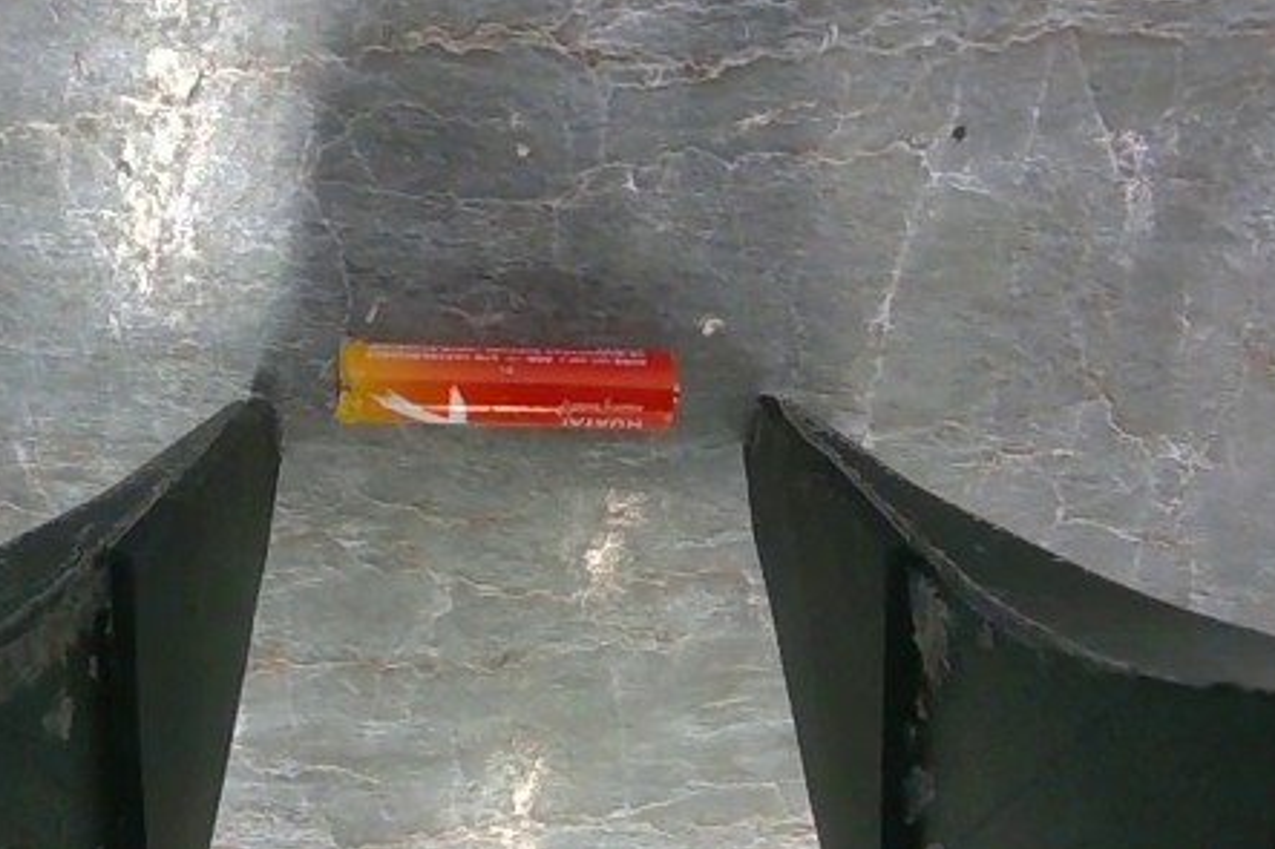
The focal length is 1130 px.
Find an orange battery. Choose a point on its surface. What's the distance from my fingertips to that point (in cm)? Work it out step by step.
Where the fingertips would meet: pixel (507, 430), depth ≈ 14.9 cm
Orange battery: pixel (430, 384), depth ≈ 14.6 cm
Forward = object depth − fingertip depth = 14.6 − 14.9 = -0.3 cm
Right of the fingertips ≈ -1.0 cm
Down from the fingertips ≈ -0.6 cm
Straight-line distance = √(forward² + right² + down²) = √((-0.3)² + (-1.0)² + (-0.6)²) = 1.2 cm
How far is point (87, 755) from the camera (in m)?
0.085
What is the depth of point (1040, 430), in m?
0.154
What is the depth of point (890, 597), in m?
0.094
